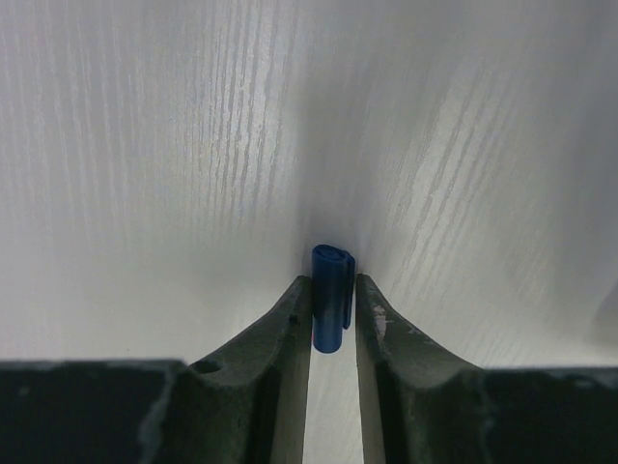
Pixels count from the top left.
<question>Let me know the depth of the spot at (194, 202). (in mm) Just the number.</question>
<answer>138</answer>
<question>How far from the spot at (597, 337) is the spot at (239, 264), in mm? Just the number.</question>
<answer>138</answer>
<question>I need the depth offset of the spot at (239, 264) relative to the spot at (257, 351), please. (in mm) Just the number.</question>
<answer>65</answer>
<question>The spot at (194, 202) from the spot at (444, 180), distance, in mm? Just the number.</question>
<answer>80</answer>
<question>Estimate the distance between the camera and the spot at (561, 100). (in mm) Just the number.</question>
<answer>114</answer>
